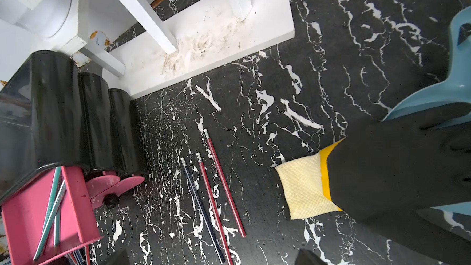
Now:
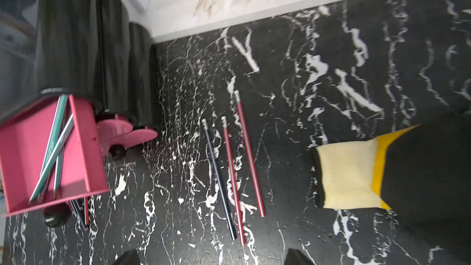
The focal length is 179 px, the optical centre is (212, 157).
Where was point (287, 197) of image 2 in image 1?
[261, 214]
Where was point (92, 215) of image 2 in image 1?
[94, 264]
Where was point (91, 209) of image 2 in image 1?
[93, 258]
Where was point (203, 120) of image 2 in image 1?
[181, 158]
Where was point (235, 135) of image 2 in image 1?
[210, 167]
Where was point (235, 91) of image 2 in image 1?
[204, 129]
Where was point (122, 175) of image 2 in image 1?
[118, 220]
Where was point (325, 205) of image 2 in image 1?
[292, 217]
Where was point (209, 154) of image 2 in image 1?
[190, 187]
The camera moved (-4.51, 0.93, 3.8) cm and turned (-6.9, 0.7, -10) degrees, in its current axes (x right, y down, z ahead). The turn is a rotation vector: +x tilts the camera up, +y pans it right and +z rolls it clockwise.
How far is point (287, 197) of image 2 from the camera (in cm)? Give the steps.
In image 1: (261, 214)
Lens distortion: small
Corrected for the turn = (261, 214) rotated by (6.9, -0.7, 10) degrees = (249, 198)
Disparity in x = 249 - 287 = -38 px
Pixels from centre = 249 - 212 = 37 px
Depth = (focal length * move right - pixels from centre * move ahead) / disparity = (179 * (-4.51) - 37 * 3.8) / (-38) = (-807.29 - 140.6) / (-38) = -947.89 / (-38) = 24.9 cm
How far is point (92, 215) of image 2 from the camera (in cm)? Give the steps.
In image 1: (94, 264)
Lens distortion: small, but non-square pixels can throw off triangulation
Depth ≈ 40.1 cm
